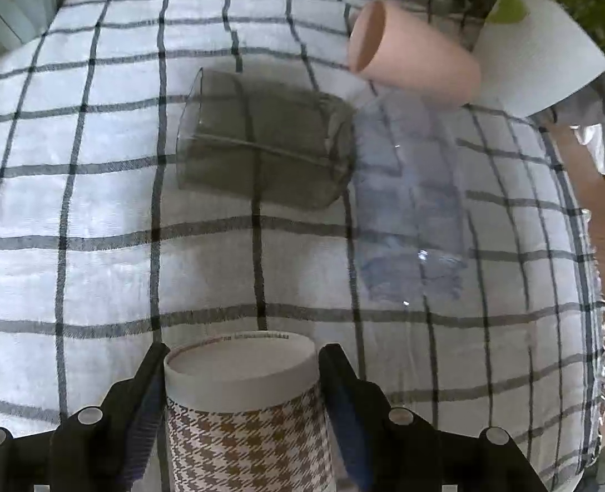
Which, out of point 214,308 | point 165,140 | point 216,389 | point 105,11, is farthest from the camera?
point 105,11

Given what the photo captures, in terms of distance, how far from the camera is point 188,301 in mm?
183

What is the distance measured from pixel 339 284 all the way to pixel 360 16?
0.774 feet

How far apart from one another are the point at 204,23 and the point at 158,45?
50 millimetres

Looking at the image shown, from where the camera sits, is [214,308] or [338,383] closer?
[338,383]

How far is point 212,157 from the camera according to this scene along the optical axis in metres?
0.21

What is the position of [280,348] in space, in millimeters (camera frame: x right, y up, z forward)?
(-6, -31, 102)

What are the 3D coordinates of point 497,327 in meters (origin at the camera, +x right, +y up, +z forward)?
(0.159, -0.061, 0.236)

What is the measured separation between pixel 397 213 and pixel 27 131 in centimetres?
25.8

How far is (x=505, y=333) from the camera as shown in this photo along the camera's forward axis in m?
0.24

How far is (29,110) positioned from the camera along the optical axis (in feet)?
0.61

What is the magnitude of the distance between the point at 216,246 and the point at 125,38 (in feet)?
0.68

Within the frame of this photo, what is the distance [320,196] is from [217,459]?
0.17 meters

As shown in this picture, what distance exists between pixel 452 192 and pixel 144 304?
0.607ft

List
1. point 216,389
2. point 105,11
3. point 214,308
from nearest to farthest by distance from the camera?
point 216,389 < point 214,308 < point 105,11

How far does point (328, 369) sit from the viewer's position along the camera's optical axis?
0.10 meters

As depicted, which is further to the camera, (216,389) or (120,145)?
(120,145)

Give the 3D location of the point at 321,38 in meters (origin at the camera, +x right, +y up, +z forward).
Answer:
(0.024, 0.191, 0.275)

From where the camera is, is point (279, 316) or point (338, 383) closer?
point (338, 383)

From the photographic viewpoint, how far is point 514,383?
0.23 m

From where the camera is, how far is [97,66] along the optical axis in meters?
0.21

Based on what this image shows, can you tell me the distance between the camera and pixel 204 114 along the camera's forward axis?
21.9 cm

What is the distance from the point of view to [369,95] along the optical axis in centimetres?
26.6
